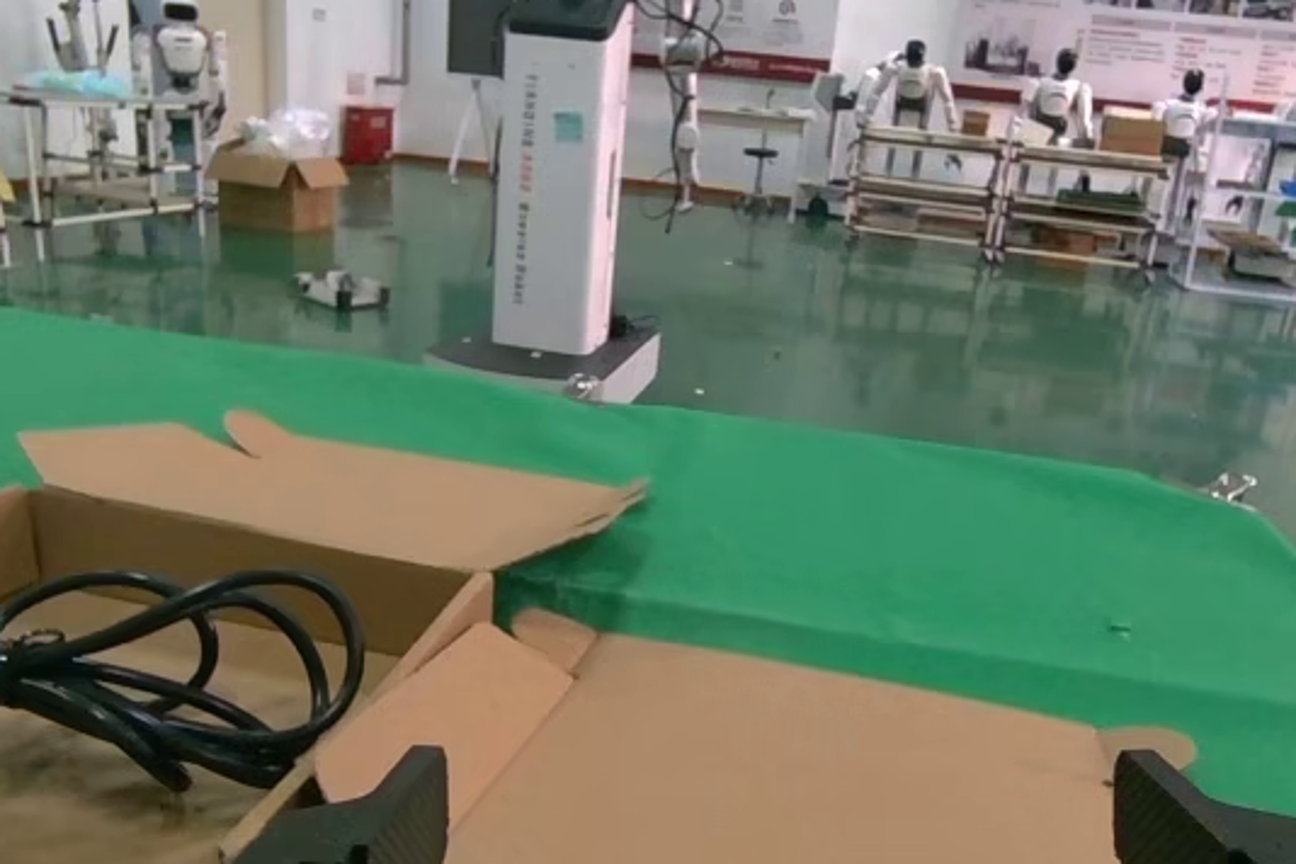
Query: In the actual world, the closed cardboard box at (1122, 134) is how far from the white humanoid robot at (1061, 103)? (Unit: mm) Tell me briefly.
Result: They're about 436 millimeters apart.
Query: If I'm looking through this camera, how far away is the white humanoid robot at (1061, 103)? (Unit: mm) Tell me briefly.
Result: Depth: 6188 millimeters.
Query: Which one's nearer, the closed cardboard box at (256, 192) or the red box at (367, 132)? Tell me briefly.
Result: The closed cardboard box is in front.
